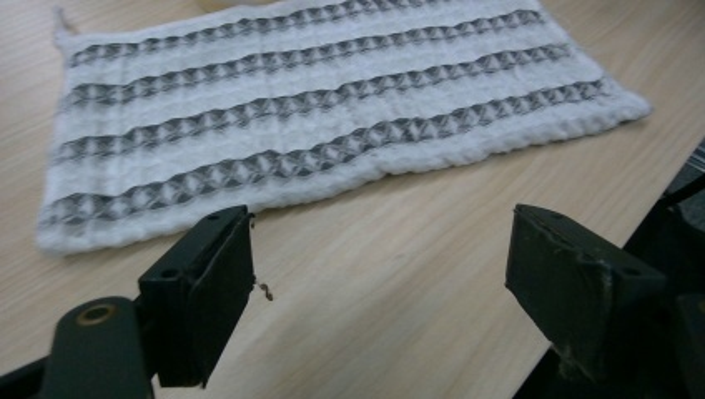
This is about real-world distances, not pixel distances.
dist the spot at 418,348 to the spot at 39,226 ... 0.15 m
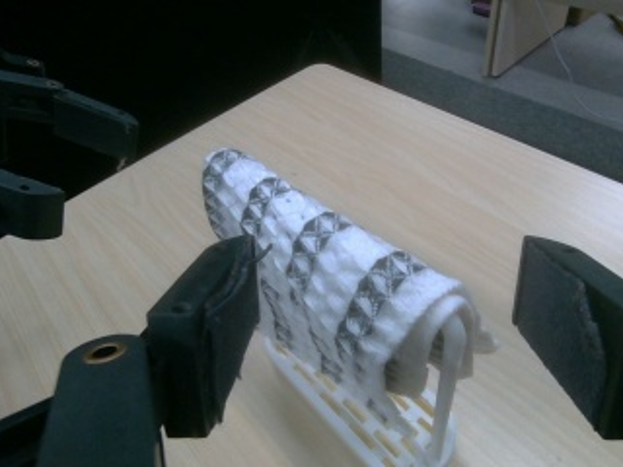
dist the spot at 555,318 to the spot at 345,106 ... 0.53 m
